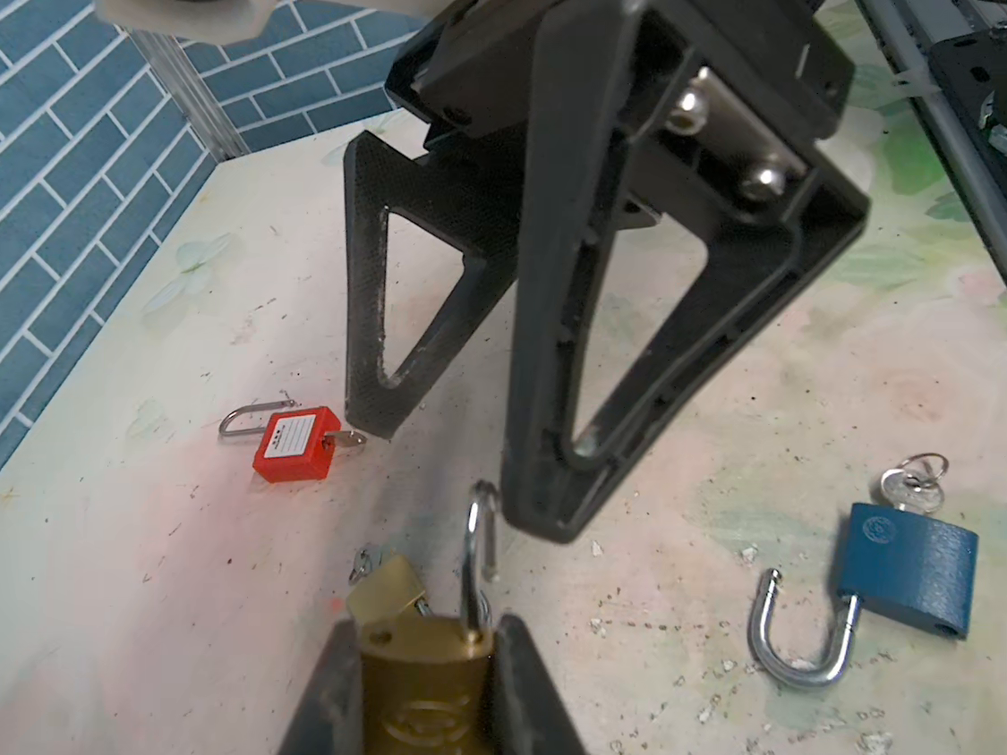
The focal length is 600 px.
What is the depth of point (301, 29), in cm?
72.3
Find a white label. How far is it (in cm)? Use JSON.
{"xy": [289, 438], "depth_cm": 38.2}
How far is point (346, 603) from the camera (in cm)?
30.1
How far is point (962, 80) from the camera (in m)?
0.36
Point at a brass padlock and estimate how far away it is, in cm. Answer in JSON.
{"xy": [426, 655], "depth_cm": 8.7}
